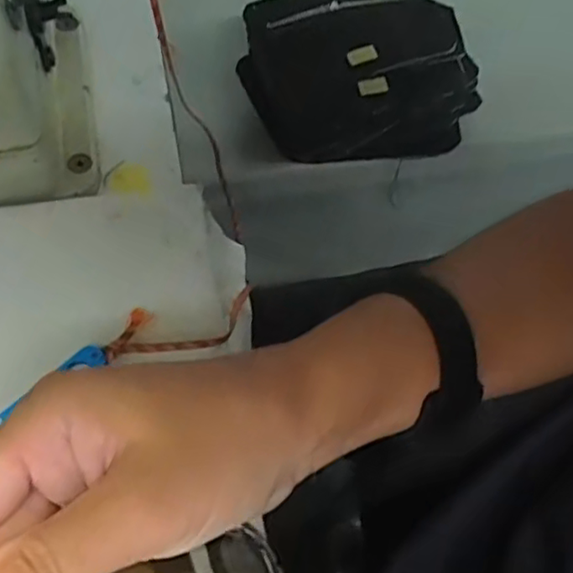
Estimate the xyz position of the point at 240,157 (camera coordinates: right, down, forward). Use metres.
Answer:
(-0.047, -0.131, 0.671)

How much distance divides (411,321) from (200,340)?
5.27 inches

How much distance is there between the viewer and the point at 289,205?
0.77m

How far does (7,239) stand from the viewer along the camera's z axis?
1.257 ft

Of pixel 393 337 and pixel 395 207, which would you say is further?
pixel 395 207

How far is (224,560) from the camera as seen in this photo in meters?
0.21

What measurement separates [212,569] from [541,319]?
189 mm

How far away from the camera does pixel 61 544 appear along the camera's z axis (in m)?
0.18

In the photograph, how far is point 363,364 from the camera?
254 millimetres

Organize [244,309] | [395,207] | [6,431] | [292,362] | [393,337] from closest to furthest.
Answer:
[6,431]
[292,362]
[393,337]
[244,309]
[395,207]

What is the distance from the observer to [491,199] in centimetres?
86.3

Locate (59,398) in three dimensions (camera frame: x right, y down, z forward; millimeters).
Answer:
(-71, 35, 206)

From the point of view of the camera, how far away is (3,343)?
360mm

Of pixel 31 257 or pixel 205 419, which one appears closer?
pixel 205 419

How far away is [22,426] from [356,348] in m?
0.12

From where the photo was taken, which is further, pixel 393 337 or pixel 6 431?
pixel 393 337

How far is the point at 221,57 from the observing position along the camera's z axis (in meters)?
0.74

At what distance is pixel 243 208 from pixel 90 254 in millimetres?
390

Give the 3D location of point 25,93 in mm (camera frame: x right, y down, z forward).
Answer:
(-139, -103, 350)

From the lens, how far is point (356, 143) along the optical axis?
2.214 ft

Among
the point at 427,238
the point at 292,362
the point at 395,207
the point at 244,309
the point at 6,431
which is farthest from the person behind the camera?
the point at 427,238

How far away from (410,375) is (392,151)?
0.46 m

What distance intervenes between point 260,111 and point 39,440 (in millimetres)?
511
